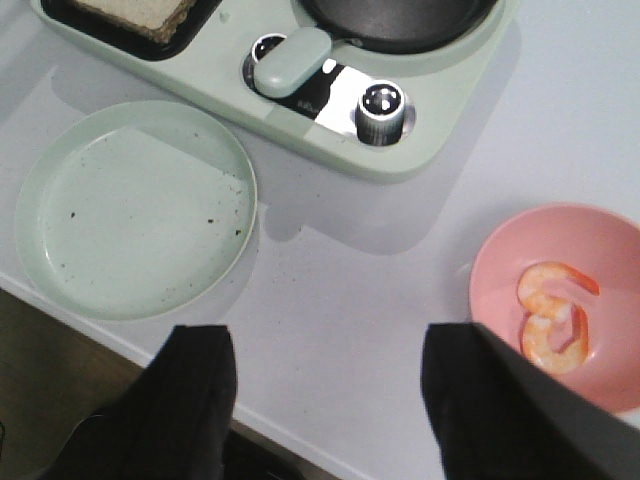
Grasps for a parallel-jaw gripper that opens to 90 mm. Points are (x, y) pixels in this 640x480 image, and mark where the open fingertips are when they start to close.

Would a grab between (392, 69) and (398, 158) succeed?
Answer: Yes

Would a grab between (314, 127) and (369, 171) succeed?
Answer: No

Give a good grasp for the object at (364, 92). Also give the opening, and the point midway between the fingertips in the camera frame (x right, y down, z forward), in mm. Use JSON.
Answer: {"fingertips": [[341, 106], [420, 119]], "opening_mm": 56, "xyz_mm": [45, -81, 348]}

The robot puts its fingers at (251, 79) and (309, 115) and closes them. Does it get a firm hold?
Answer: Yes

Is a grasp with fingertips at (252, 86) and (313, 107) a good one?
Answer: Yes

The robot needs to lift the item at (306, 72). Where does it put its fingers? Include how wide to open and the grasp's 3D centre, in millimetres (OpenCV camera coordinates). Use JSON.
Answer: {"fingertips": [[239, 98], [352, 60]], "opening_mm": 85, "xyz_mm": [-14, -105, 348]}

